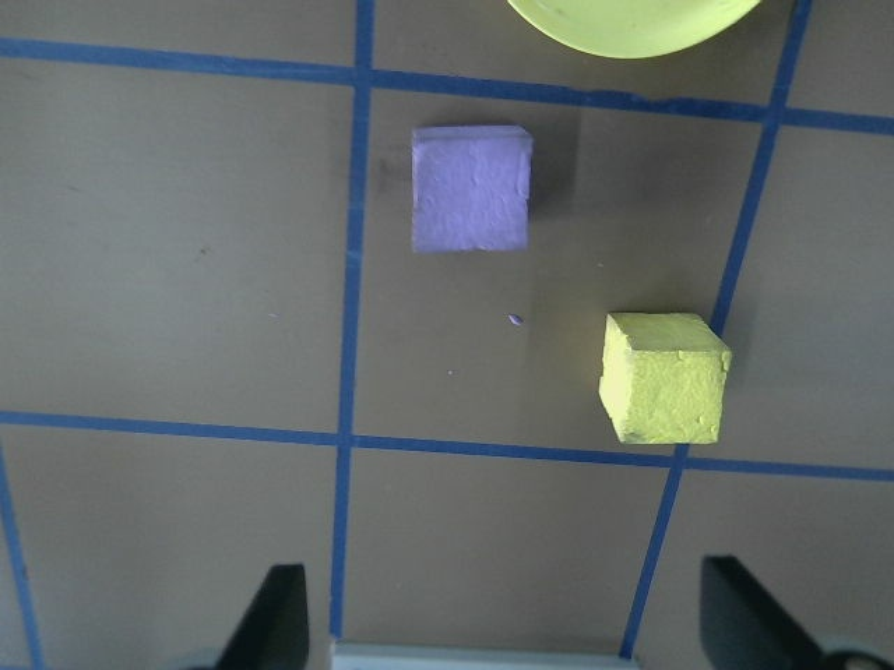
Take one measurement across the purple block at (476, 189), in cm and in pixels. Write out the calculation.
Real span: about 5.9 cm
Opposite edges: (414, 189), (528, 189)
Span in the image = 528 - 414 = 114 px
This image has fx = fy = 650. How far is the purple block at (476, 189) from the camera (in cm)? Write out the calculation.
Depth = focal length * real span / span in the image = 650 * 5.9 / 114 = 33.6 cm
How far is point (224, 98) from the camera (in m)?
0.37
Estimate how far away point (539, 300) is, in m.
0.42
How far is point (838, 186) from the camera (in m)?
0.40
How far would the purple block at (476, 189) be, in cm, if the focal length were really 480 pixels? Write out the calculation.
Depth = focal length * real span / span in the image = 480 * 5.9 / 114 = 24.8 cm
